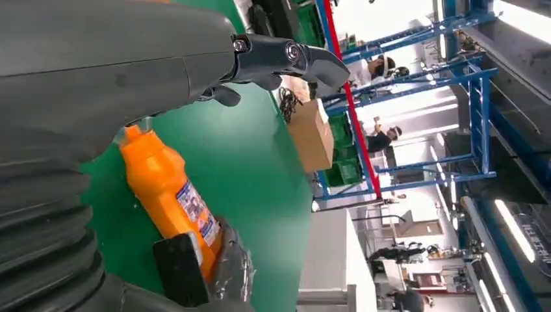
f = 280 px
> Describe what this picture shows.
In a sideways view of a workshop, a black robotic arm and gripper extend over a green surface with an orange bottle, a dark phone-like object, a crinkled dark package and a cardboard box, while people and blue metal frames appear in the background.
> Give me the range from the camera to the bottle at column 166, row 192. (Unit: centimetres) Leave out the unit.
34.4
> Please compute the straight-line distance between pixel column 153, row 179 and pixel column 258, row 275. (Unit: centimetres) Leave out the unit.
39.8
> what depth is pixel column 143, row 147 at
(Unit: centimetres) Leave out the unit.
33.3
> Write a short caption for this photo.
A black robot gripper reaches over a green work surface with an orange bottle on it.
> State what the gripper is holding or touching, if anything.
The gripper does not appear to be holding anything.
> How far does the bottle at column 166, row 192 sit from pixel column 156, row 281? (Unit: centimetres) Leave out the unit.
12.8
